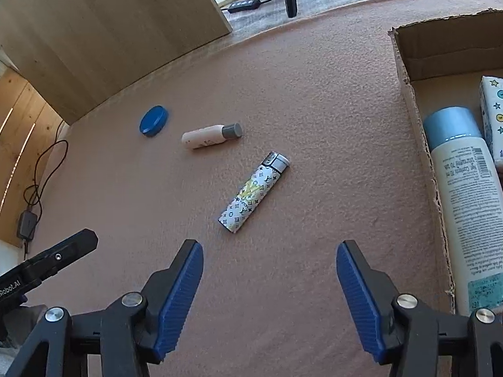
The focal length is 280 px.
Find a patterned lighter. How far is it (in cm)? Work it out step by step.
Location: (256, 188)
Edges: (225, 227), (281, 155)
Size in pixels = √((281 - 225)² + (227 - 155)²) = 91 px
Actual size ≈ 8.2 cm
Depth = focal length × actual size / size in pixels = 280 × 8.2 / 91 = 25.2 cm
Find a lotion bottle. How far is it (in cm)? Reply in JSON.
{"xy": [467, 180], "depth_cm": 14.3}
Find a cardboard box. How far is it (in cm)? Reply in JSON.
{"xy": [442, 57], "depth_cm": 20.1}
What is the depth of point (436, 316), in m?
0.07
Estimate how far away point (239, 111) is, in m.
0.32
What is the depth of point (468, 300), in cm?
11.8
